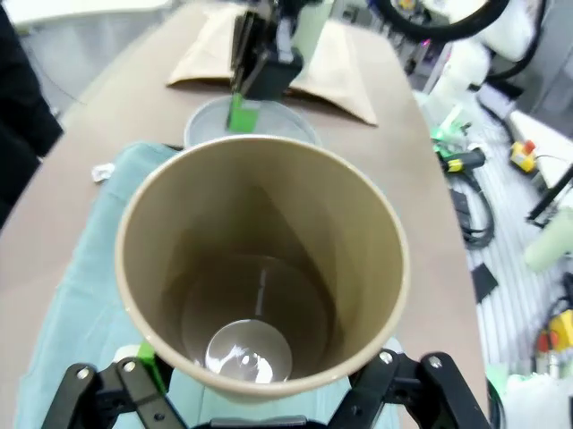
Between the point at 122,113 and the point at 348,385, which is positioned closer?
the point at 348,385

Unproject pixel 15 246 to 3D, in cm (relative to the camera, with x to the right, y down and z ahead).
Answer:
(-30.8, 2.9, 28.9)

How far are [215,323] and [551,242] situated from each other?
70.3 cm

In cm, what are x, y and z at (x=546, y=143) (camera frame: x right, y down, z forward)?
(92.9, -27.2, 83.5)

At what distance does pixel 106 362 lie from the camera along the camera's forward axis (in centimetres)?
24.3

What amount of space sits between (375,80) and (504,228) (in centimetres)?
45.7

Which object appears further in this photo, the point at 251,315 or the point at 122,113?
the point at 122,113

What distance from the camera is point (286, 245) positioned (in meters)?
0.16

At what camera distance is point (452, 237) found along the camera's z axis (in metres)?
0.40

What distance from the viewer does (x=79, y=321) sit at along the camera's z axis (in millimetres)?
254

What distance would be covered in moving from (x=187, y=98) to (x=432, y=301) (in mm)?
459

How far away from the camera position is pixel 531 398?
322mm

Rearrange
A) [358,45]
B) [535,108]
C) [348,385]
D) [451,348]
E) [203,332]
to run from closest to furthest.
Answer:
1. [203,332]
2. [348,385]
3. [451,348]
4. [358,45]
5. [535,108]

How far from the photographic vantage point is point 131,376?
0.282 ft

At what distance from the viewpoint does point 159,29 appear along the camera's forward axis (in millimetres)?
646

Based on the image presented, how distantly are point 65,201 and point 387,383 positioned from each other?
0.39 meters

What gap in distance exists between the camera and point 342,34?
0.71m

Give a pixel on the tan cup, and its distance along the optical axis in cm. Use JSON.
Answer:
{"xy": [260, 259], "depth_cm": 17.3}
